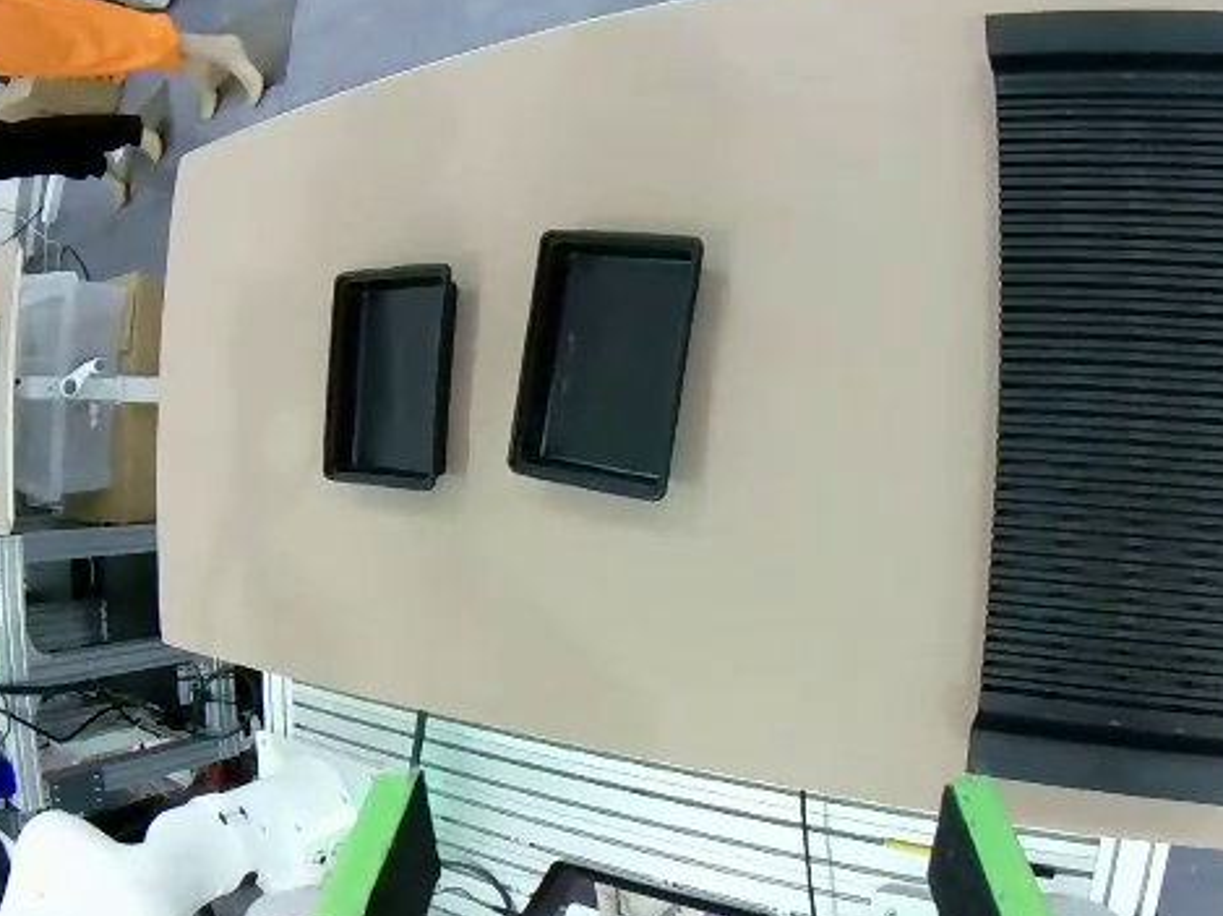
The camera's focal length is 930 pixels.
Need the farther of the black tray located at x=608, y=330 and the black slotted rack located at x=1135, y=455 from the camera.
the black tray
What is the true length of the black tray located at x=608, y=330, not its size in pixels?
18.8cm
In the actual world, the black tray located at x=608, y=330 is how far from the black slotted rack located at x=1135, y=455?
39.3cm
